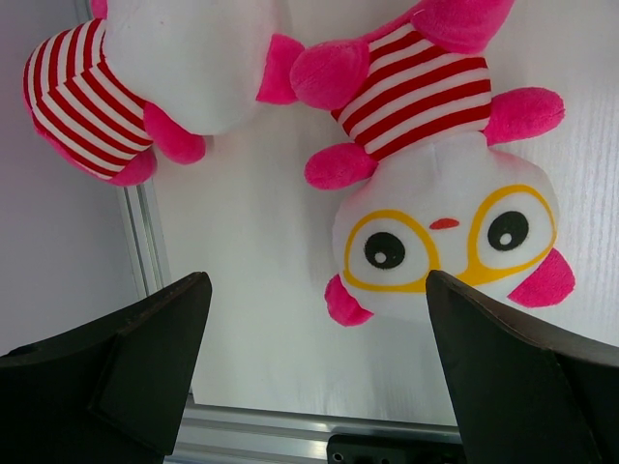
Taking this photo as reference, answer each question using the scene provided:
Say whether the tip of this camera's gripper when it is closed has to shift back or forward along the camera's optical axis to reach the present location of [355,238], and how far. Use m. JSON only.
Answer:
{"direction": "forward", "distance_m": 0.056}

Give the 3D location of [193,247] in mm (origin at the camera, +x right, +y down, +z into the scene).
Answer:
(-101, 13, 318)

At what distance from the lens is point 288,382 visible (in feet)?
1.075

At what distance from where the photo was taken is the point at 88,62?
223mm

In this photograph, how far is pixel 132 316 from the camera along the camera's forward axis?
0.097 m

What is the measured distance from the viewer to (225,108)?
214 millimetres

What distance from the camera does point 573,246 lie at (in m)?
0.247

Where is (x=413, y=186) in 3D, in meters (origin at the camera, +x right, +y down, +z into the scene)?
(0.049, -0.023, 0.186)

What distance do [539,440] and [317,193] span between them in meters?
0.221

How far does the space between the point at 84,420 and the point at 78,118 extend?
21.9cm

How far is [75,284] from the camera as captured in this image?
326mm

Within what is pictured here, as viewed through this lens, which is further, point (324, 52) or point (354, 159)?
point (354, 159)

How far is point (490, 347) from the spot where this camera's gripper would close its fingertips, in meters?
0.071

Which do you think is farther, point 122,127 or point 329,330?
point 329,330

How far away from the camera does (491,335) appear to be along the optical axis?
0.093 meters

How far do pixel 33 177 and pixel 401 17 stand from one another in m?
0.289

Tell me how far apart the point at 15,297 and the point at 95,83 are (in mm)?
172

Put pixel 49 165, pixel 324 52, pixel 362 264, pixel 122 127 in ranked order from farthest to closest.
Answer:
pixel 49 165
pixel 122 127
pixel 362 264
pixel 324 52

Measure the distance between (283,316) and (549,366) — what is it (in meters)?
0.257

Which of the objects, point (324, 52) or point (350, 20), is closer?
point (324, 52)

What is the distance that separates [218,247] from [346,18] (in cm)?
19.4

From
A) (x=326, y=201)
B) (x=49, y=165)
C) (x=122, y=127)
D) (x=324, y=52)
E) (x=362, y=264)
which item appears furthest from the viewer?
(x=49, y=165)

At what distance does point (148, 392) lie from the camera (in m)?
0.097

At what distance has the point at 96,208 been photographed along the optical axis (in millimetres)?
345

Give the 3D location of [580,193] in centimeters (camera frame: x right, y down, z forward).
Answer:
(17.0, -2.5, 23.9)

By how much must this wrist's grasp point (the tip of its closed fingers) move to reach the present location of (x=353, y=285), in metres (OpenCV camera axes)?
(0.022, 0.011, 0.069)

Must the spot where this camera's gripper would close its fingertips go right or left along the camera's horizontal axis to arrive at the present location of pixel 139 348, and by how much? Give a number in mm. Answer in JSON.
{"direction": "left", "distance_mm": 44}
